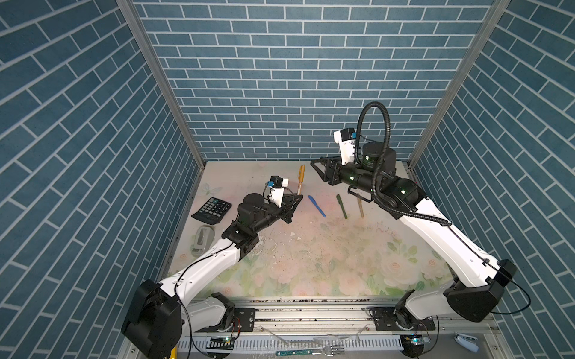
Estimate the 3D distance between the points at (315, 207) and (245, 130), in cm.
51.7
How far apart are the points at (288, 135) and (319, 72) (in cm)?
33.7
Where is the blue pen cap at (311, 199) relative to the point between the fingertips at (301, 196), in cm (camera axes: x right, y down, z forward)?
5.4, 3.4, 33.1
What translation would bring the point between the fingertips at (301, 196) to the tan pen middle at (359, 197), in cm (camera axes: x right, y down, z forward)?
14.1, -0.9, -19.7
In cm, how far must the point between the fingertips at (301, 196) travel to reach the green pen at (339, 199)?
37.8
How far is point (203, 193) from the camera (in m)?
1.10
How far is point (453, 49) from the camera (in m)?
0.83
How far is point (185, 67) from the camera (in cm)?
87.6
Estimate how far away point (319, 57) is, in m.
0.84
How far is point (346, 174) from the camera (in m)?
0.56
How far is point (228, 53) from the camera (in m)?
0.83
